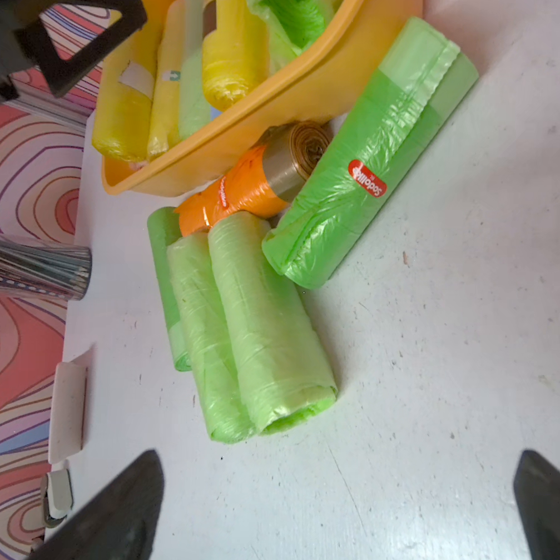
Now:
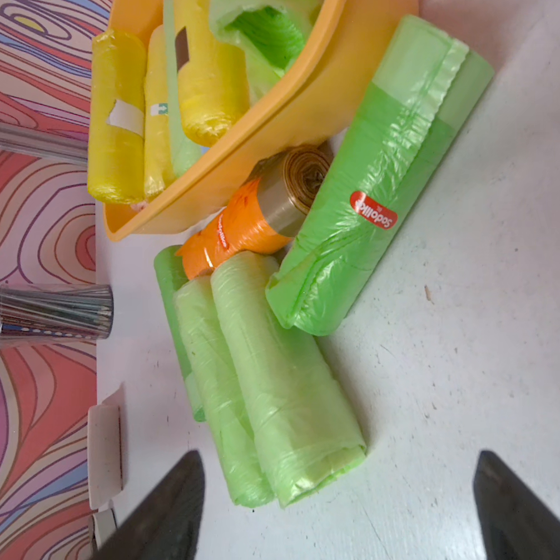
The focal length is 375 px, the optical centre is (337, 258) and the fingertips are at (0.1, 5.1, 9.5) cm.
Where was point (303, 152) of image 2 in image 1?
[307, 127]
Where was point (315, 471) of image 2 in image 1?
[292, 400]
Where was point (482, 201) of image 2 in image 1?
[458, 182]
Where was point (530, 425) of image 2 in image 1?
[478, 367]
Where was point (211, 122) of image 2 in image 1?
[230, 86]
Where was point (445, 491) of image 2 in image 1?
[402, 427]
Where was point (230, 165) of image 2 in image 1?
[240, 130]
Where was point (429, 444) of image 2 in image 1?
[393, 387]
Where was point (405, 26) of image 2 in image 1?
[411, 25]
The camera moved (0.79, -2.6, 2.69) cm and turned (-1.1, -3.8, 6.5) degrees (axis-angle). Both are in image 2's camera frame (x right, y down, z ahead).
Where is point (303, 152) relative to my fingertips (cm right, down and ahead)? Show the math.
Match in image 1: (307, 127)
Lens distortion: small, but non-square pixels can throw off triangulation
Depth by eye ≈ 22.3 cm
Right of the camera ≈ -2.0 cm
Down from the camera ≈ -5.9 cm
Offset = (right, down, depth) - fingertips = (-2.0, -5.9, 22.3) - (0.1, 5.1, 9.5) = (-2.1, -11.0, 12.8) cm
Would closing now pinch that exact spot? no
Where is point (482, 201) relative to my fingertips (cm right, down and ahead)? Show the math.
Match in image 1: (458, 182)
Lens distortion: small
Without the rotation = (458, 182) rotated by (1.1, 3.8, -6.5) degrees = (476, 158)
Parallax in y = 158 - 201 = -43 px
Pixels from centre = 158 - 258 = -100 px
Depth = (focal length * move down - pixels from centre * move ahead) / parallax = (375 * (-2.6) - (-100) * 2.69) / (-43) = (-975 - (-269)) / (-43) = -706 / (-43) = 16.4 cm
Right of the camera = (x - centre x) * depth / focal length = (482 - 337) * 16.4 / 375 = 6.3 cm
Down from the camera = (y - centre y) * depth / focal length = (201 - 258) * 16.4 / 375 = -2.5 cm
Offset = (right, down, depth) - fingertips = (6.3, -2.5, 16.4) - (0.1, 5.1, 9.5) = (6.2, -7.6, 6.9) cm
Would closing now pinch that exact spot? no
